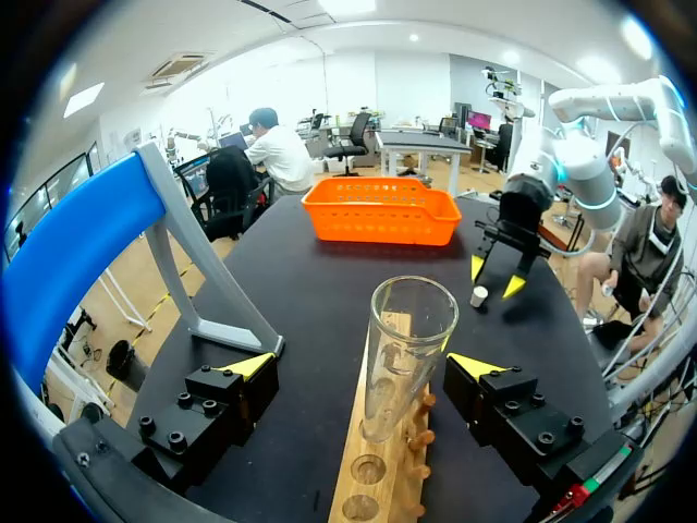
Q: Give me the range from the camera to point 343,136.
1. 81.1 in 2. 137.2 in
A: 2
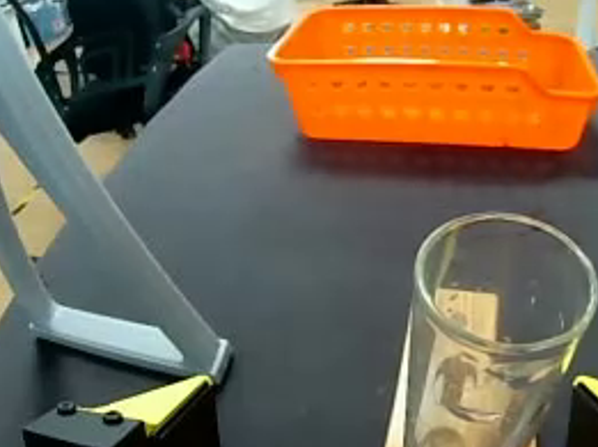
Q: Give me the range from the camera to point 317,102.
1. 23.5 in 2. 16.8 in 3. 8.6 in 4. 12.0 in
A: 2
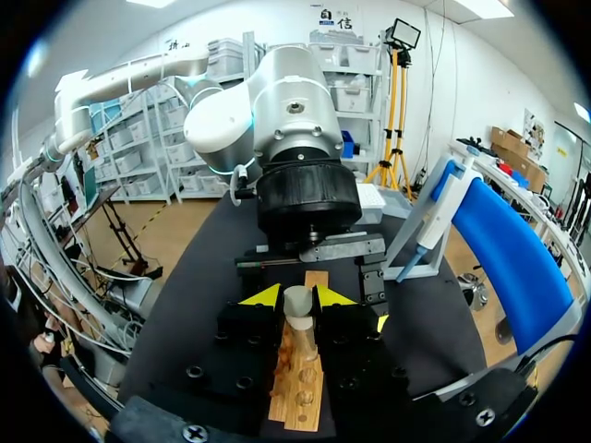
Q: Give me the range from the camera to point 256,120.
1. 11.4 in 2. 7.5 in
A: 2
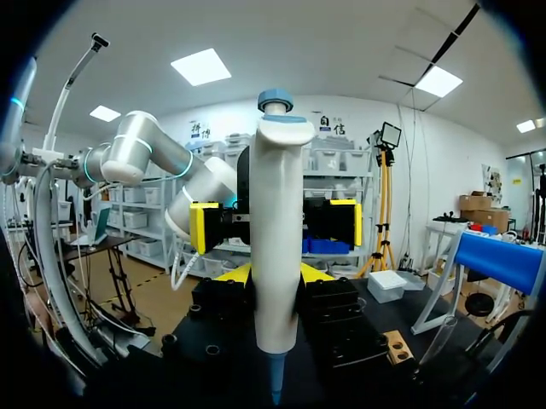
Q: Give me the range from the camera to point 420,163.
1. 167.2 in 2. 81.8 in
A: 2
